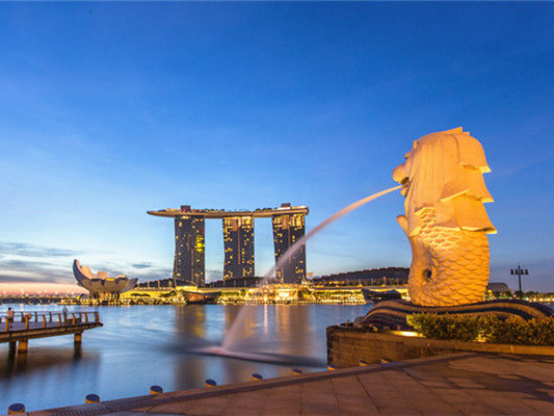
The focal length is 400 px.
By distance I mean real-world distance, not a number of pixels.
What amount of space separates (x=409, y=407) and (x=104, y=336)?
120 ft

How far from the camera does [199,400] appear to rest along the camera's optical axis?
227 inches

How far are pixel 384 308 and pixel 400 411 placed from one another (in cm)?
1175

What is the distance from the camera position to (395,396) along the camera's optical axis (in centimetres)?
618

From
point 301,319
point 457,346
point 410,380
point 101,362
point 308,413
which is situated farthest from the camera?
point 301,319

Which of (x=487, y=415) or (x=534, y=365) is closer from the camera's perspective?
(x=487, y=415)

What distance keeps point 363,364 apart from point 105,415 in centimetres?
631

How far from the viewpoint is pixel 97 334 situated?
38.1 m

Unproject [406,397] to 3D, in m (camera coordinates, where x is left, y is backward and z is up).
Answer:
(-1.95, -6.13, -2.86)

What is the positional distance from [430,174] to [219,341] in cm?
2320

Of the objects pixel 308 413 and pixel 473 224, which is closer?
pixel 308 413

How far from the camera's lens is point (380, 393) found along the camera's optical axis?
638 centimetres

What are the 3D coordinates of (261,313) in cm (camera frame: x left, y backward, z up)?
(292, -7413, -1946)

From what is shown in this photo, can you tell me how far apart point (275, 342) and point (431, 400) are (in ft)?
82.9

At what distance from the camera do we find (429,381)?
7332 millimetres

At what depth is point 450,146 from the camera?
15.9 m

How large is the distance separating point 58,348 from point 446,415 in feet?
90.0

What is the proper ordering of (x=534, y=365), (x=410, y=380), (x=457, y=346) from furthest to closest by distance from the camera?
(x=457, y=346) → (x=534, y=365) → (x=410, y=380)

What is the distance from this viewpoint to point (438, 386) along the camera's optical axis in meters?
6.92

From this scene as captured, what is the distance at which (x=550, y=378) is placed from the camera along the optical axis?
7651 millimetres

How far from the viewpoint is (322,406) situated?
5598 millimetres

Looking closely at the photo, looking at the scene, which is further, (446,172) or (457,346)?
(446,172)

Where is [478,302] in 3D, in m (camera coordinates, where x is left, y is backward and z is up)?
(-7.18, -14.60, -3.36)
